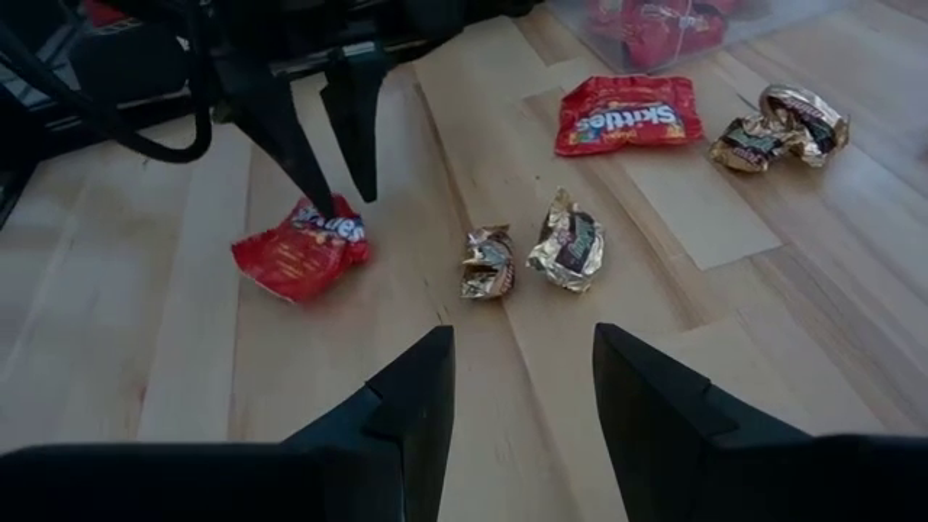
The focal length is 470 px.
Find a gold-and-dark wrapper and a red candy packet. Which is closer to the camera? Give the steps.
Gold-and-dark wrapper: pixel (566, 255), depth ≈ 21.8 cm
Red candy packet: pixel (624, 110), depth ≈ 28.4 cm
Comparison: 21.8 < 28.4
Closer to the camera: gold-and-dark wrapper
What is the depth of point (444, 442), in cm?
9.0
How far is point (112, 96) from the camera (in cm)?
18.3
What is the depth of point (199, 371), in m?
0.237
